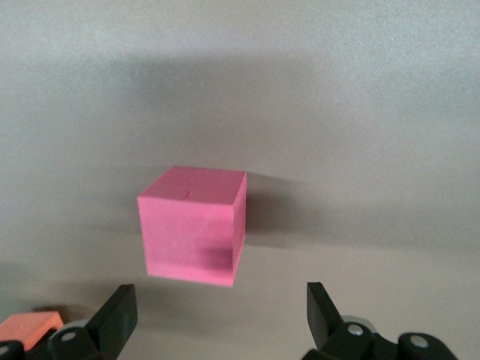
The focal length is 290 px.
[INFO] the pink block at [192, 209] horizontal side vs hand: left
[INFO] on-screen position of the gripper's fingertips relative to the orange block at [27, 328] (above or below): above
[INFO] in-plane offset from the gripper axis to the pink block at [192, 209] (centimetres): 1.9 to the left; 4.1 up
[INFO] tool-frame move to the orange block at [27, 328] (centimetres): 20.2 to the left; 10.0 down; 11.4 forward
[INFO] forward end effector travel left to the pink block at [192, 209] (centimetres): 1.5
